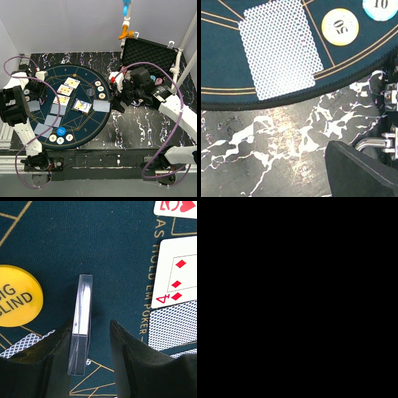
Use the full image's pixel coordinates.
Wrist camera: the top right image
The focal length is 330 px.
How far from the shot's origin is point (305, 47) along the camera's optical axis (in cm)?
36.0

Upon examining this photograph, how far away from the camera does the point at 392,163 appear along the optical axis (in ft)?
1.161

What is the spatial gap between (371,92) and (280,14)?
0.131 meters

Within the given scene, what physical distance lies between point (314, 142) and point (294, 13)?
141 millimetres

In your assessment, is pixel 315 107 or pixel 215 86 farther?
pixel 315 107

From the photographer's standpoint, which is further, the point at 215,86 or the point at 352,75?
the point at 352,75

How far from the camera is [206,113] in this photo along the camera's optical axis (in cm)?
34.0

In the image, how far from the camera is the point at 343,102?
0.371 meters

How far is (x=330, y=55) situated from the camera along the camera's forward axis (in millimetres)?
366

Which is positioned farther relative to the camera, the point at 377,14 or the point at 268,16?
the point at 377,14

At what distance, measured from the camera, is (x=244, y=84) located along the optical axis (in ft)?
1.133

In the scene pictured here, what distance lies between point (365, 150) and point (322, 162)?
4.9cm

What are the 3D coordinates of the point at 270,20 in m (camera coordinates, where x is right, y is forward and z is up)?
(-0.032, 0.353, 0.083)

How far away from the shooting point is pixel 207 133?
34.0cm

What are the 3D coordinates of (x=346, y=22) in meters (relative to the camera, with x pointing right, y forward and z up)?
(0.049, 0.369, 0.082)

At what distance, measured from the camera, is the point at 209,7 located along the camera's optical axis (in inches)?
13.44

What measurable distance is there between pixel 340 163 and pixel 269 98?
0.225 meters
